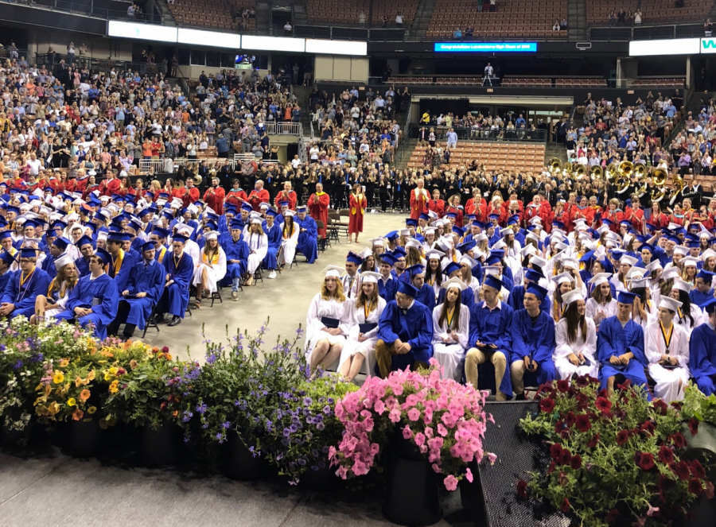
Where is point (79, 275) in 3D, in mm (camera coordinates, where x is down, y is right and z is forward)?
(162, -3788, 9375)

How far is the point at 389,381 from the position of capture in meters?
5.13

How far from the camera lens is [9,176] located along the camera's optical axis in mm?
18000

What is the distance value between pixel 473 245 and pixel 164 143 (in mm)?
18262

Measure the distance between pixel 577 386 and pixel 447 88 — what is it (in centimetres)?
3263

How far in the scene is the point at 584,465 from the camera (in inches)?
180

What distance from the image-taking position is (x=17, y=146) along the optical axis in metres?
20.1

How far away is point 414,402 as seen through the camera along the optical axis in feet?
16.2

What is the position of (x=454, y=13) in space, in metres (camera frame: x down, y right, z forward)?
(-14.37, 5.54, 39.56)

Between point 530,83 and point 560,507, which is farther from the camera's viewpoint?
point 530,83

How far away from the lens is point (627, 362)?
7.14 meters

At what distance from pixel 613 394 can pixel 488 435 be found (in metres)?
0.98

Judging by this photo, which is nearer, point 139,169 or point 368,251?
point 368,251

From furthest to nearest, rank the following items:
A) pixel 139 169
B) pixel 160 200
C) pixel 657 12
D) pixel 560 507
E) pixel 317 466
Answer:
pixel 657 12, pixel 139 169, pixel 160 200, pixel 317 466, pixel 560 507

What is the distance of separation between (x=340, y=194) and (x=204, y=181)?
4.82 m

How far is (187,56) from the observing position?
38000 millimetres

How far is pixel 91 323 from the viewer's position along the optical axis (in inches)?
306

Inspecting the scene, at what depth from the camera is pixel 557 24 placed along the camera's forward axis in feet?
120

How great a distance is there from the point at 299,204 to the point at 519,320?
57.7 ft

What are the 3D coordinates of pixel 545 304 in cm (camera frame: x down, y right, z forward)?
(47, 215, 792)

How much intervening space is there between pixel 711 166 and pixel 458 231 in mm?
14596

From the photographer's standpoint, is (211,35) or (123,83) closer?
(123,83)

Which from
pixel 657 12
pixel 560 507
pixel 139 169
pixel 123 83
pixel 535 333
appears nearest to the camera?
pixel 560 507
